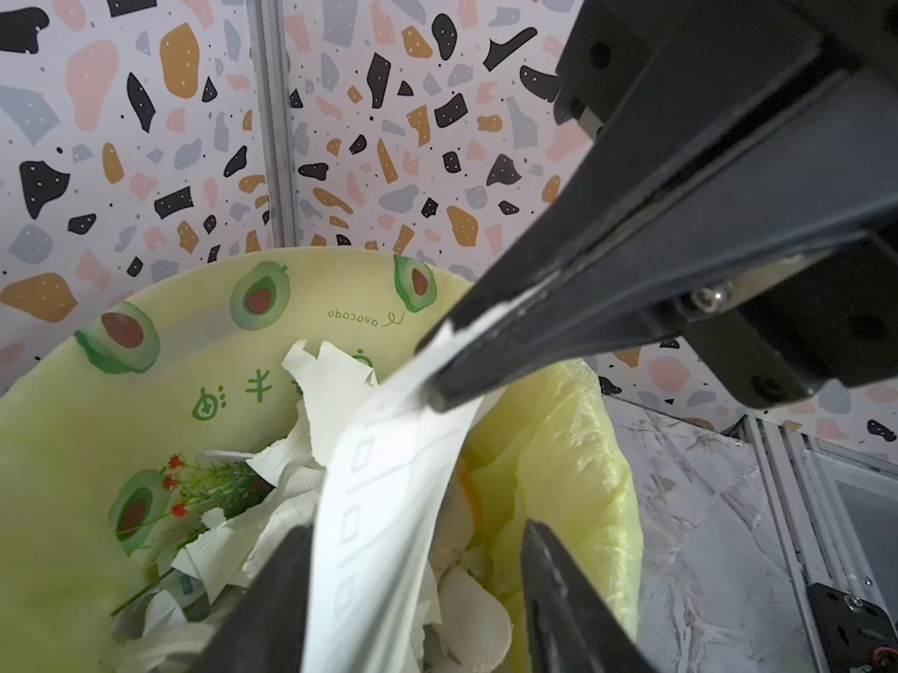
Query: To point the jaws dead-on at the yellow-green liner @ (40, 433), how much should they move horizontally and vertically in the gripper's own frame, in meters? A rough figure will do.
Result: left by 0.17 m; down by 0.05 m
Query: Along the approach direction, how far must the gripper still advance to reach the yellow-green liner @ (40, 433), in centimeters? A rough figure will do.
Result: 9 cm
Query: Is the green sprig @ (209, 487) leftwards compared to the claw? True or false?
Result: true
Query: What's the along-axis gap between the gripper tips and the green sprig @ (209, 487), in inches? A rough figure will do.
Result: 5 in
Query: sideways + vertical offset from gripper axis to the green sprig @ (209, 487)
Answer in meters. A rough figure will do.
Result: left by 0.13 m; down by 0.14 m
